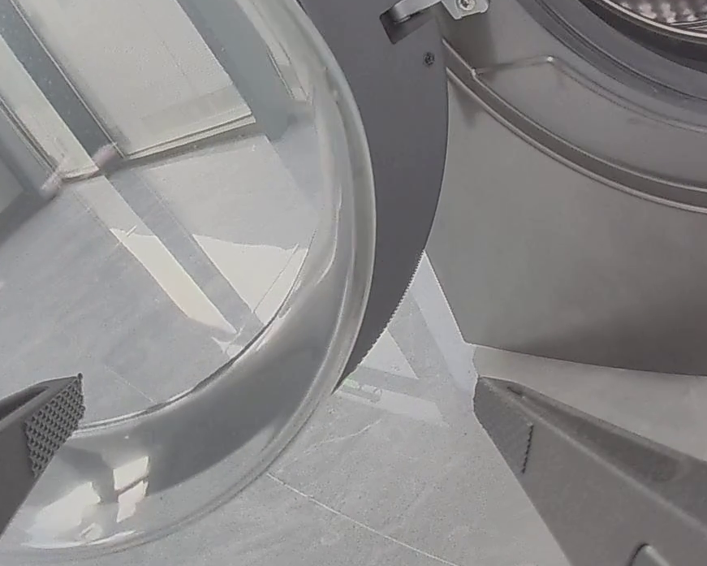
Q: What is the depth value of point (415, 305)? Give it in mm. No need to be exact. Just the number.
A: 643
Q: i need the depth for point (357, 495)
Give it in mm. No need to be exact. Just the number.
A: 487
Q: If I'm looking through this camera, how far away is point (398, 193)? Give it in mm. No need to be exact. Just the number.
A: 234
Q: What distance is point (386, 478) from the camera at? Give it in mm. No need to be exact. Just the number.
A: 489
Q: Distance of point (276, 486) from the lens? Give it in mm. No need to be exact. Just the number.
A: 532
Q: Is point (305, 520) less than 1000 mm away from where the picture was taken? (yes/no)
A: yes
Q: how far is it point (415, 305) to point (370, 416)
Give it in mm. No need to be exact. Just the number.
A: 176
